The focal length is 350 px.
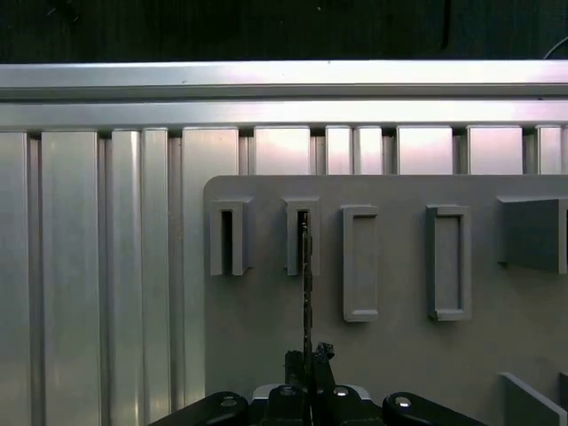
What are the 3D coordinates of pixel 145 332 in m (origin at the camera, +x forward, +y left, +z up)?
(0.195, 0.076, -0.064)

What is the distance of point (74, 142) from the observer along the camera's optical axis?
0.194m

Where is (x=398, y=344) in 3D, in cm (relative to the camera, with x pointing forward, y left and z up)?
(18.9, -6.3, -6.9)

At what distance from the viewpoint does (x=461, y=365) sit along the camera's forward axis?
7.46 inches

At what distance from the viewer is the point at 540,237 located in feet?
0.530

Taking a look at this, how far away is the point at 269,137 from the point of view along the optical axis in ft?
0.637

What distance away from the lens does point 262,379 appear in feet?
0.623

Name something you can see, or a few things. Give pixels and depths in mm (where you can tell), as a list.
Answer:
- ram stick (306,266)
- block (290,240): 168 mm

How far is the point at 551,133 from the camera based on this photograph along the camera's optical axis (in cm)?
19.5

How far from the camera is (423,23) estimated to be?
3.354ft

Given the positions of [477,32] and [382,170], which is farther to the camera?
[477,32]

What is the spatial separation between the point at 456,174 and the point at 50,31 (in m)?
1.242

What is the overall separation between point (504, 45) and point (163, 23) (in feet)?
3.303

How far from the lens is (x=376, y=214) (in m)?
0.177

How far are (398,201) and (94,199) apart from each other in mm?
167

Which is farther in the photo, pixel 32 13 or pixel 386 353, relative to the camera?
pixel 32 13

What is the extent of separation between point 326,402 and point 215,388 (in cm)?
9.7

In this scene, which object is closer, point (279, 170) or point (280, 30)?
point (279, 170)
